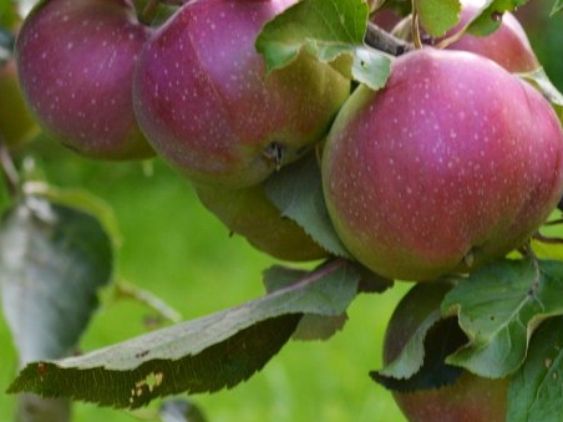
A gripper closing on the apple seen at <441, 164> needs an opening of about 6.9 cm.
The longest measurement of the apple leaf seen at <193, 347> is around 10.3 cm.
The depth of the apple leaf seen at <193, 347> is 60.3 cm.
